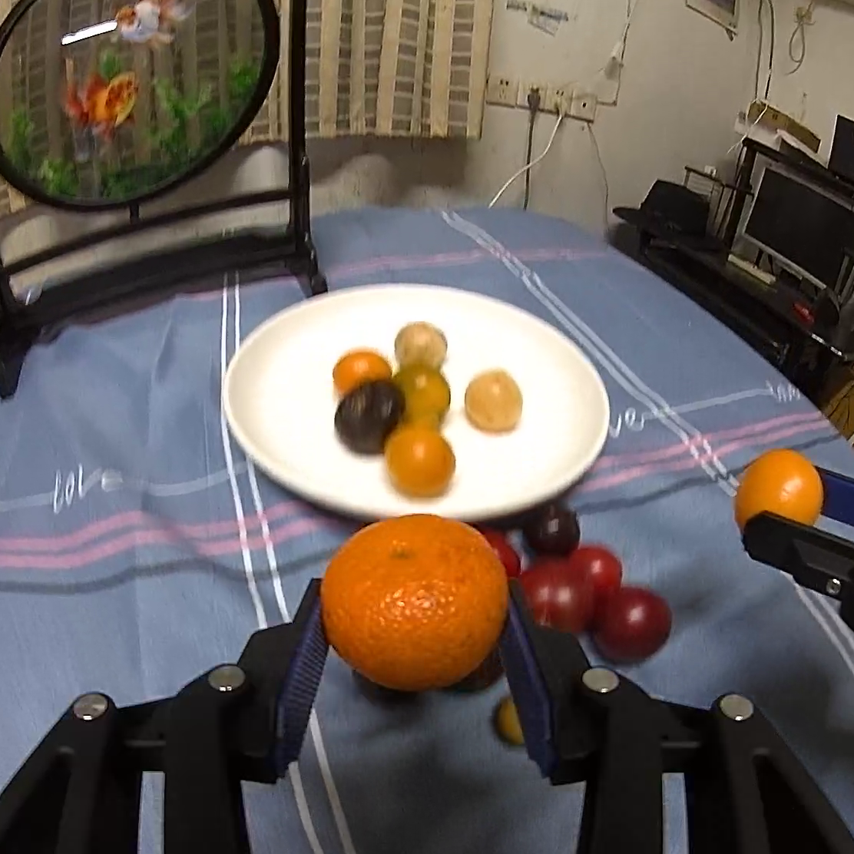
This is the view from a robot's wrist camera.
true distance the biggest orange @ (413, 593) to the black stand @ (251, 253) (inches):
17.7
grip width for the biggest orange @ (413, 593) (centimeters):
4.2
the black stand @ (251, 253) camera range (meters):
0.432
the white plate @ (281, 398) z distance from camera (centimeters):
31.2
